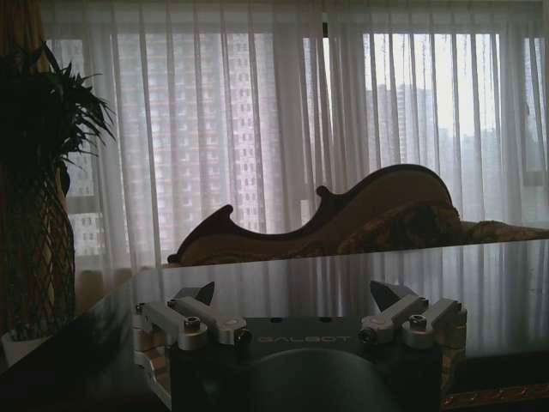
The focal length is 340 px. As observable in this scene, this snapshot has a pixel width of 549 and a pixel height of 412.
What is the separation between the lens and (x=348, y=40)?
2.555 m

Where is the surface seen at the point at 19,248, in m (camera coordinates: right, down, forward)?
(-1.264, 0.190, 1.652)

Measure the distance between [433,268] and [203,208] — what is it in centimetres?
203.3

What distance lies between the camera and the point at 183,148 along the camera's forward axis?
240.4cm

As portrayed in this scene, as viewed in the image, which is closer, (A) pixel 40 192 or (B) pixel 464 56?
(A) pixel 40 192

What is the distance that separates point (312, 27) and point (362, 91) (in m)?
0.603

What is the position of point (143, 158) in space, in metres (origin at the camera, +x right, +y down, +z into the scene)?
(-0.929, -0.365, 2.377)

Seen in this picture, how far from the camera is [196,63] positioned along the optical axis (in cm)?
239.6

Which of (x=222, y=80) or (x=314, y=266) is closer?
(x=314, y=266)

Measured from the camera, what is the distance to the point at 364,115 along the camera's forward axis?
8.499 feet

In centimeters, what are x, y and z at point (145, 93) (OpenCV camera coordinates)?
(-91.0, -81.9, 235.4)

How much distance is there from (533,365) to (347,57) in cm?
265.6

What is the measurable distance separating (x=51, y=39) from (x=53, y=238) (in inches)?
56.86

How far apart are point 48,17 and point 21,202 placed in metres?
1.467

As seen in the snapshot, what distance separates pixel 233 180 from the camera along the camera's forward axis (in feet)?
8.057

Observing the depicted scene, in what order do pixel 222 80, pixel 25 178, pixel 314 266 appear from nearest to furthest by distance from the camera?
pixel 314 266 → pixel 25 178 → pixel 222 80

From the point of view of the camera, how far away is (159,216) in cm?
240.0

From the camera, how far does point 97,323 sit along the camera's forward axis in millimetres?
384

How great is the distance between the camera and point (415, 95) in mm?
2625

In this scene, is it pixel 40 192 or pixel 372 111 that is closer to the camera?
pixel 40 192

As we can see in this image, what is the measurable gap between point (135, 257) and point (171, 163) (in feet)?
2.335

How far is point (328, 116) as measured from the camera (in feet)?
8.315

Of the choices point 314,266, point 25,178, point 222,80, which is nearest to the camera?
point 314,266
